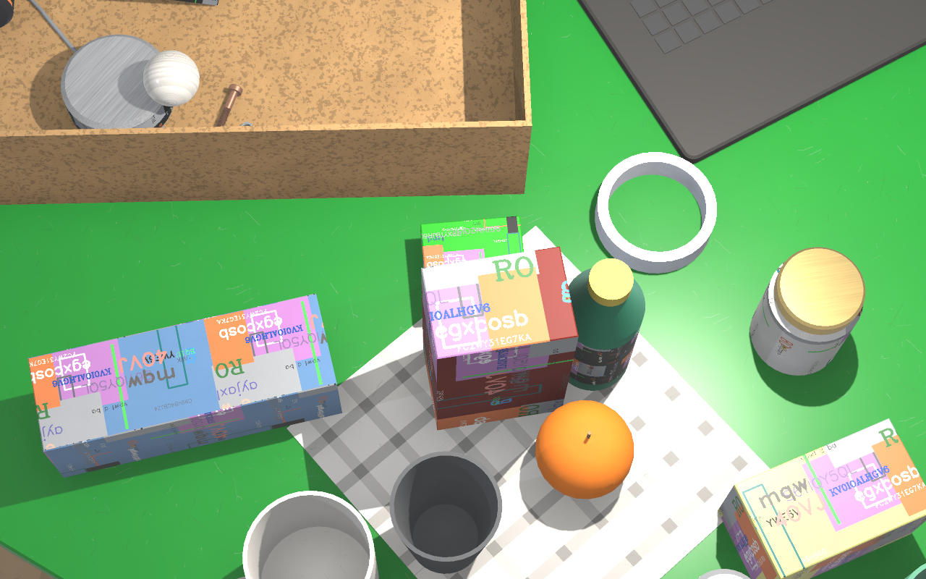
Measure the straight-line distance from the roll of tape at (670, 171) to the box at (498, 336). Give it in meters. 0.29
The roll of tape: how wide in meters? 0.09
